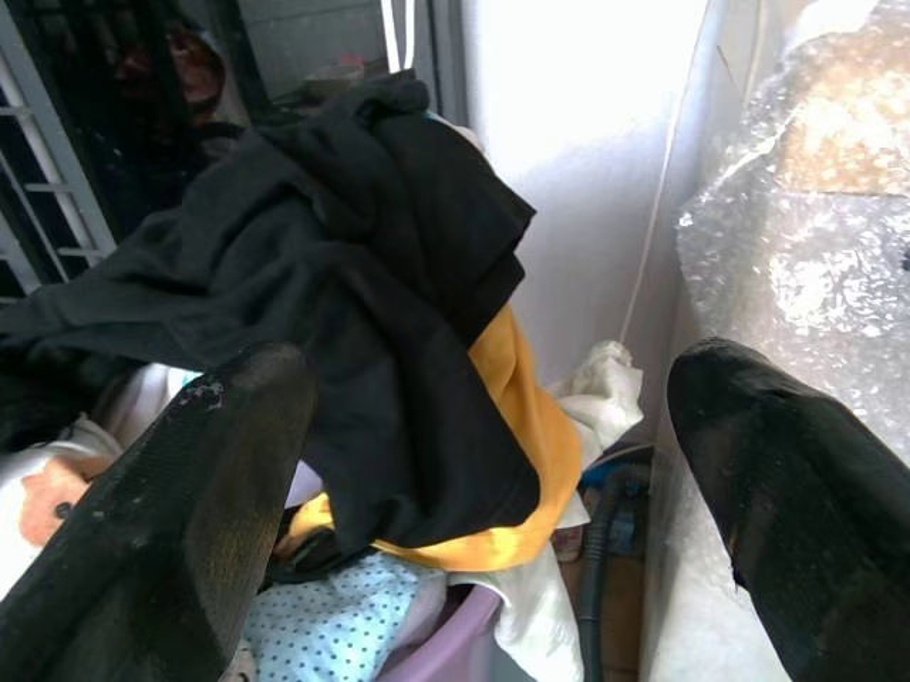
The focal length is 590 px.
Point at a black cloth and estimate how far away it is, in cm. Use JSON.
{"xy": [356, 235], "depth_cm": 29.2}
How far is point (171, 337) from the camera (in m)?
0.29
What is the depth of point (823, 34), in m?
0.30
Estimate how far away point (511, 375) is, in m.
0.35
